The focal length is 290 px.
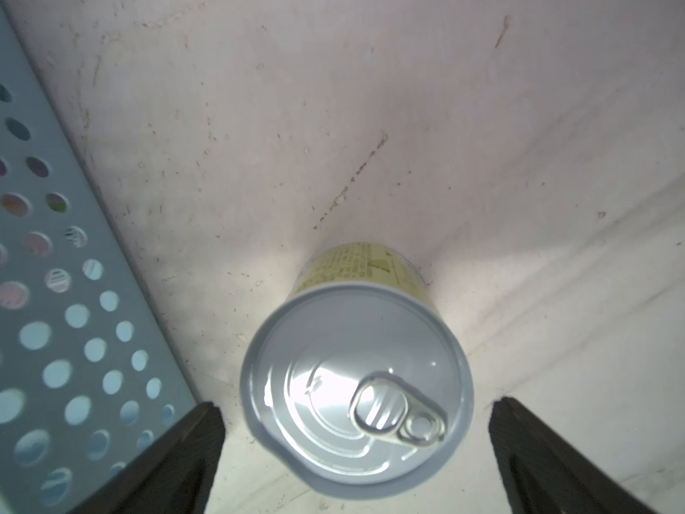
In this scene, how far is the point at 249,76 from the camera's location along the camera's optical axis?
13.2 centimetres

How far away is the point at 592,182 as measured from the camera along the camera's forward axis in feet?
0.421

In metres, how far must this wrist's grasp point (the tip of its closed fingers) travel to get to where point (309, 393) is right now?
0.017

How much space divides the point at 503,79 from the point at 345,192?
0.084m

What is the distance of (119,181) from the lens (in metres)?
0.149

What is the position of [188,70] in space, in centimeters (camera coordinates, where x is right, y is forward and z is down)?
(-7.1, 13.4, -8.0)

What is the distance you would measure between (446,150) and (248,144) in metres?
0.094

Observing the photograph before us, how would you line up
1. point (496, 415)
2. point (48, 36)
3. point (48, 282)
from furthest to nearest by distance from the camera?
point (48, 36)
point (48, 282)
point (496, 415)

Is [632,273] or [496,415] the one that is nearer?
[496,415]

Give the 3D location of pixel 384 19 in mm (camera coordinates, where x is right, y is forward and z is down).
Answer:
(18, 122, -96)

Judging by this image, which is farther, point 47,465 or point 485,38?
point 485,38

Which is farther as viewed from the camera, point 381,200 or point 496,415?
point 381,200

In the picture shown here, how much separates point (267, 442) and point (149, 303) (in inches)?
4.21

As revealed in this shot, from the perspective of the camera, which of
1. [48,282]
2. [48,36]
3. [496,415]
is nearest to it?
[496,415]

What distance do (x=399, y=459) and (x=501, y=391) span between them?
0.088 metres

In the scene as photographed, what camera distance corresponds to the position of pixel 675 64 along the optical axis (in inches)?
4.53

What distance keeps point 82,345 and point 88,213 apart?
0.191 ft

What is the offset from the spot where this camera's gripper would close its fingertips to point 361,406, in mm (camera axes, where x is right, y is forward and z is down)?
(2, 1, -2)

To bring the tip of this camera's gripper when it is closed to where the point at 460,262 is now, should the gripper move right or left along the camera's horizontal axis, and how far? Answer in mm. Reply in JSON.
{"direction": "right", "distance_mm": 55}

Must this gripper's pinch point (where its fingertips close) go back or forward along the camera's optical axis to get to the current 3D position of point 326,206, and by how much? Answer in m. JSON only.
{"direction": "forward", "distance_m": 0.047}

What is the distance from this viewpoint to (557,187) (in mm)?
131

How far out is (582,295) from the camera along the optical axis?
0.462ft

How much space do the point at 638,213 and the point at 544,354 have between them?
0.077m

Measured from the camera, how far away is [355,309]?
89 mm

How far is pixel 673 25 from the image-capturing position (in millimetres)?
112

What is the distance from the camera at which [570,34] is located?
0.116m

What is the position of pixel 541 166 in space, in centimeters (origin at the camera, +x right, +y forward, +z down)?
(9.3, 12.9, -3.9)
